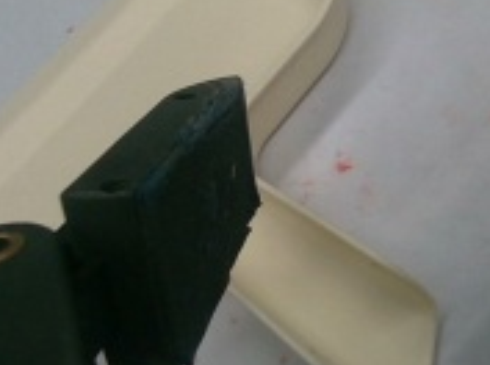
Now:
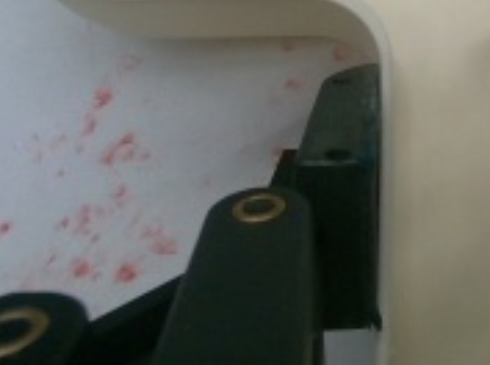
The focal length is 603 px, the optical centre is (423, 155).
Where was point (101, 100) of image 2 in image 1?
out of view
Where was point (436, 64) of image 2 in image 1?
hidden
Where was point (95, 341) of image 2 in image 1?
on the gripper
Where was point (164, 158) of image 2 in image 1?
hidden
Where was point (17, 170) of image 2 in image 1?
out of view
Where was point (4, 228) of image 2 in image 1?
out of view
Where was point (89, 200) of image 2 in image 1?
out of view
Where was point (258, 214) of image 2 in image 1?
on the gripper
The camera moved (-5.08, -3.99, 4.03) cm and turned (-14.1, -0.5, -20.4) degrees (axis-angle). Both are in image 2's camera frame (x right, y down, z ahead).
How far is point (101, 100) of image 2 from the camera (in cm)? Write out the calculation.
In image 1: out of view, so can't triangulate
Depth by eye ≈ 13.7 cm
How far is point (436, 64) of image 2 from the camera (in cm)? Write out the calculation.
In image 1: hidden, so can't triangulate
Depth by eye ≈ 11.5 cm
